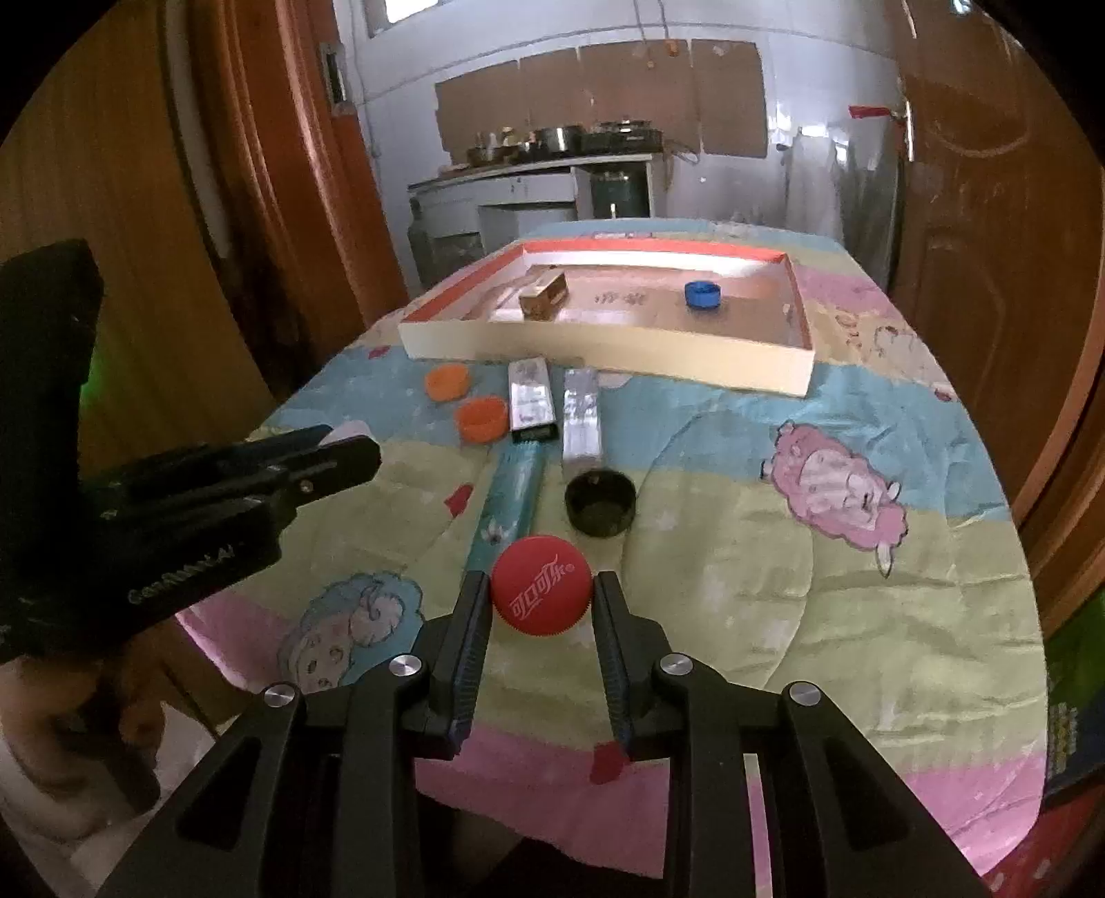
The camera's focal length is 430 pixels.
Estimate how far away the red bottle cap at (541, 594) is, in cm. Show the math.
Real size: about 2.8 cm
Edges: (541, 535), (541, 635)
Size in the image = 635 - 535 = 100 px
Depth = focal length * real size / size in the image = 430 * 2.8 / 100 = 12.0 cm
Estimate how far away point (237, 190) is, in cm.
25.2
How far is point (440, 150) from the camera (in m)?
1.98
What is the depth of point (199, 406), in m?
0.27
